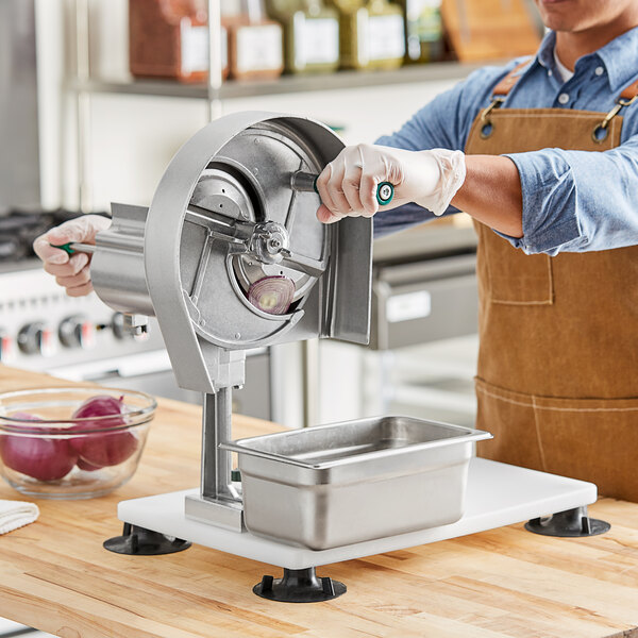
<question>what depth is the white latex glove located at 395,169 at
[metres]</question>
<answer>It's roughly 2.15 m from the lens.</answer>
<question>Pick the nearer of the vegetable slicer located at 264,296 and the spot at 621,449.</question>
<answer>That would be the vegetable slicer located at 264,296.</answer>
<question>between the spot at 504,334 and the black suction cup foot located at 299,587 which is further from camera</question>
<answer>I think the spot at 504,334.</answer>
<question>Between the green handle grip located at 381,191 and the spot at 605,457, which is nearer the lens?</question>
<answer>That would be the green handle grip located at 381,191.</answer>
<question>What's the distance to the red onion located at 105,441 from the camera position in metres?</question>
<answer>The depth is 2.42 m.</answer>
<question>Depth estimate for the spot at 334,442, please. [metres]</question>
<answer>Somewhere near 2.30 m.</answer>
<question>Using depth, how far is the green handle grip located at 381,191 from the black suction cup foot located at 299,587 in metres?</question>
<answer>They're about 0.42 m apart.</answer>
